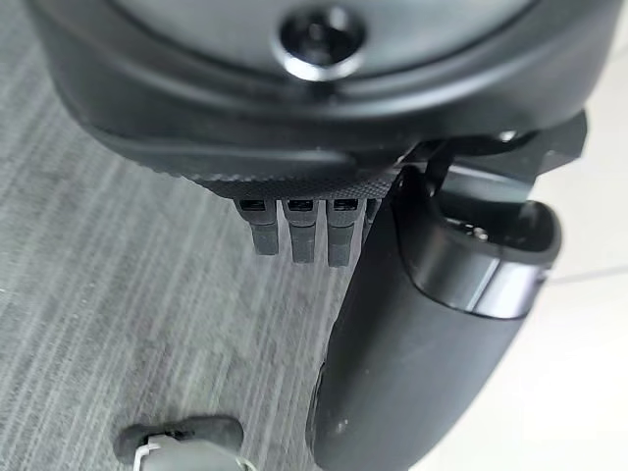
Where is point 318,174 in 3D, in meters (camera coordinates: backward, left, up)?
(-0.063, 0.002, 0.015)

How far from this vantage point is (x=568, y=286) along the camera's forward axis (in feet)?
1.572

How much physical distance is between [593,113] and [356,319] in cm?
69.6

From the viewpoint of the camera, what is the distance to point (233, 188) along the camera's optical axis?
0.280ft

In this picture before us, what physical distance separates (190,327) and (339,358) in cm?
52.2

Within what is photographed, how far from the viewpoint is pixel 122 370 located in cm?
47.7

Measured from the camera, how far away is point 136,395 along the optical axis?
47.7 cm

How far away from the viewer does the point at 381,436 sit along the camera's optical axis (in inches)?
2.95

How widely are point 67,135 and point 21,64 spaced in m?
0.154

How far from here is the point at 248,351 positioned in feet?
1.812

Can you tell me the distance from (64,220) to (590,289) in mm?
837

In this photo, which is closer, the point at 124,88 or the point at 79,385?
the point at 124,88

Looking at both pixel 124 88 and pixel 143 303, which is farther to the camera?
pixel 143 303

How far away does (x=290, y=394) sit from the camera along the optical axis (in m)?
0.566

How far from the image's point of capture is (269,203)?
0.397 feet

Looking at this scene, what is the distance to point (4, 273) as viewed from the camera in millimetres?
444

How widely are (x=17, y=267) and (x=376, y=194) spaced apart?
613 millimetres

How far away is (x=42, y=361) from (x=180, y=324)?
0.624 ft

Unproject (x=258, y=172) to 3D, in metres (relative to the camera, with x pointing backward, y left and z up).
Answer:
(-0.063, 0.015, 0.016)

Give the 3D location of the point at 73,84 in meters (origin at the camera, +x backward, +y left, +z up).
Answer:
(-0.049, 0.042, 0.027)

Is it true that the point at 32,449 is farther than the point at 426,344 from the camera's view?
Yes
